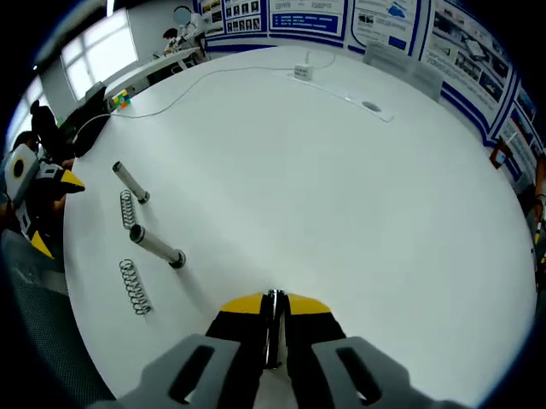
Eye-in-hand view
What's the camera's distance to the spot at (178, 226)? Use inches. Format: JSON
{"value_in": 5.9}
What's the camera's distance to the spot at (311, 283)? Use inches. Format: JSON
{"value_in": 5.0}
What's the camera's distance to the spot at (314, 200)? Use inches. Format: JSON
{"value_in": 6.4}
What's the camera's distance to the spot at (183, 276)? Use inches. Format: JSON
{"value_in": 5.0}
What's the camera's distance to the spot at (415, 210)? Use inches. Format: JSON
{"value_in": 6.2}
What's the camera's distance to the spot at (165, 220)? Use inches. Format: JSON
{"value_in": 6.0}
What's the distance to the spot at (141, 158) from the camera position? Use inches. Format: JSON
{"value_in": 8.0}
